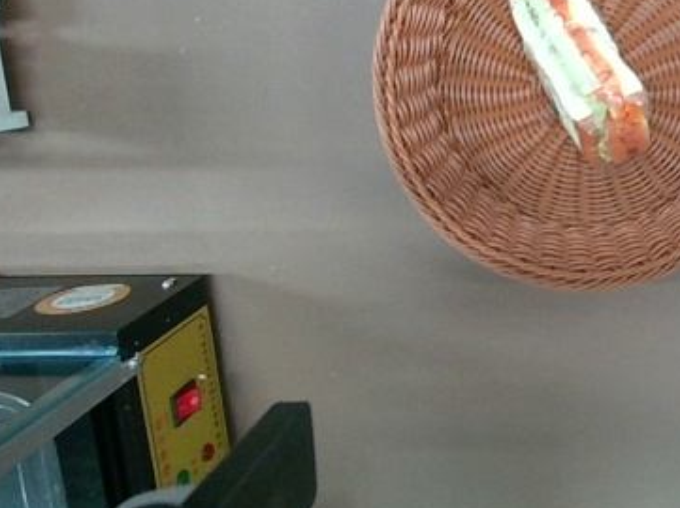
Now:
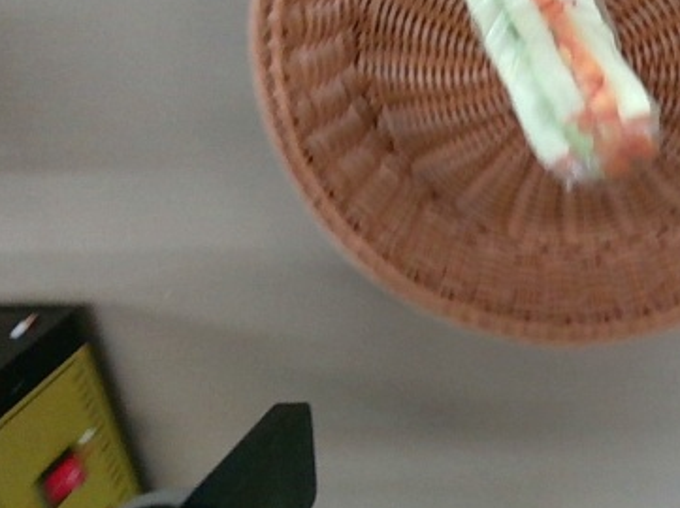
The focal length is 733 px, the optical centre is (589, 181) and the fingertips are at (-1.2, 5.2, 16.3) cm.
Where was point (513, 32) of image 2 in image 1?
[552, 49]
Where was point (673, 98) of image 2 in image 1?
[659, 111]
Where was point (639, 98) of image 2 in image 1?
[636, 83]
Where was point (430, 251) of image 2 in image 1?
[483, 219]
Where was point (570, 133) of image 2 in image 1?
[591, 102]
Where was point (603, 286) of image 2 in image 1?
[609, 249]
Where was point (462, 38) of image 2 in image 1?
[512, 67]
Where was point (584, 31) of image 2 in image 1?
[600, 44]
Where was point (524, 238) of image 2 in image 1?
[550, 217]
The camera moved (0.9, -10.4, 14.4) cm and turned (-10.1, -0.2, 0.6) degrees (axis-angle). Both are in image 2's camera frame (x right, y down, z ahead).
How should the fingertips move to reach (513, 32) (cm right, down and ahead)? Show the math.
Same point in image 1: (552, 49)
Lens distortion: small
With the camera's turn undone = (552, 49) rotated by (10.1, 0.2, -0.6) degrees = (551, -90)
Parallax in y = -90 - 32 = -122 px
Pixels from centre = -90 - 181 = -271 px
Depth = (focal length * move down - pixels from centre * move ahead) / parallax = (733 * (-10.4) - (-271) * 14.4) / (-122) = (-7623.2 - (-3902.4)) / (-122) = -3720.8 / (-122) = 30.5 cm
Right of the camera = (x - centre x) * depth / focal length = (513 - 589) * 30.5 / 733 = -3.2 cm
Down from the camera = (y - centre y) * depth / focal length = (32 - 181) * 30.5 / 733 = -6.2 cm
Offset = (right, down, depth) - fingertips = (-3.2, -6.2, 30.5) - (-1.2, 5.2, 16.3) = (-2.0, -11.4, 14.2) cm
Is that point where the fingertips would close? no
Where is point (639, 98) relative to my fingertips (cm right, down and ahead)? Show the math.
Same point in image 1: (636, 83)
Lens distortion: small
With the camera's turn undone = (636, 83) rotated by (10.1, 0.2, -0.6) degrees = (639, -54)
Parallax in y = -54 - 98 = -152 px
Pixels from centre = -54 - 181 = -235 px
Depth = (focal length * move down - pixels from centre * move ahead) / parallax = (733 * (-10.4) - (-235) * 14.4) / (-152) = (-7623.2 - (-3384)) / (-152) = -4239.2 / (-152) = 27.9 cm
Right of the camera = (x - centre x) * depth / focal length = (639 - 589) * 27.9 / 733 = 1.9 cm
Down from the camera = (y - centre y) * depth / focal length = (98 - 181) * 27.9 / 733 = -3.2 cm
Offset = (right, down, depth) - fingertips = (1.9, -3.2, 27.9) - (-1.2, 5.2, 16.3) = (3.1, -8.4, 11.6) cm
Is that point where the fingertips would close? no
